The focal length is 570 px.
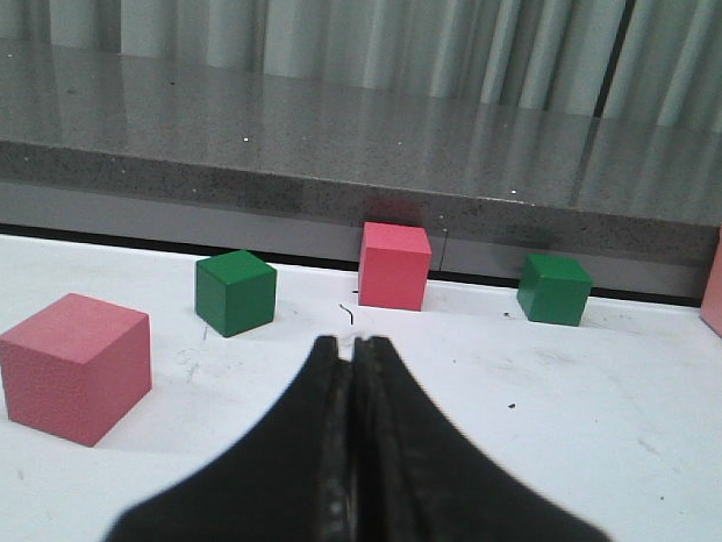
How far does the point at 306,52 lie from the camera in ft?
3.66

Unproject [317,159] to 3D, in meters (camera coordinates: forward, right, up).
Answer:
(0.606, -0.046, 0.119)

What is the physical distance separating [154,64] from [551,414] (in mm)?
924

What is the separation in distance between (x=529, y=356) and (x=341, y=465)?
43.7 cm

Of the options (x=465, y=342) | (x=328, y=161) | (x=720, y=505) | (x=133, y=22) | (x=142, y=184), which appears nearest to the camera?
(x=720, y=505)

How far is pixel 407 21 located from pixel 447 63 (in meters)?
0.12

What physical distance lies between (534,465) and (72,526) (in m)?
0.27

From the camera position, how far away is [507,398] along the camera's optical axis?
0.44m

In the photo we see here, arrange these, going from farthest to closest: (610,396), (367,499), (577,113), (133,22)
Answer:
(577,113) > (133,22) > (610,396) > (367,499)

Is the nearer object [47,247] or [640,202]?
[47,247]

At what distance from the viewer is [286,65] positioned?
1.10 m

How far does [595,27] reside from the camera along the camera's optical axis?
108.6cm

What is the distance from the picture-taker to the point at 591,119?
1.11 meters

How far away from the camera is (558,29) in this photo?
109.8 centimetres

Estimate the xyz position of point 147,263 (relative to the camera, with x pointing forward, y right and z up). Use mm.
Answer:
(555, -208, 8)

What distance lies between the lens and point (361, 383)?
0.11m

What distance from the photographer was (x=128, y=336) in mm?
353

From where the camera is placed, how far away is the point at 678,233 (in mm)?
571

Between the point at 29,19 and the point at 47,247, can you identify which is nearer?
the point at 47,247

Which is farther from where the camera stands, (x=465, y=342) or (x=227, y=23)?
(x=227, y=23)

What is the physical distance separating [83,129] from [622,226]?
0.56 m

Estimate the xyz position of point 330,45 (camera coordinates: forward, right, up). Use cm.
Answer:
(113.6, -6.1, 45.4)

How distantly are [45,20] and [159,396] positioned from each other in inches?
40.93
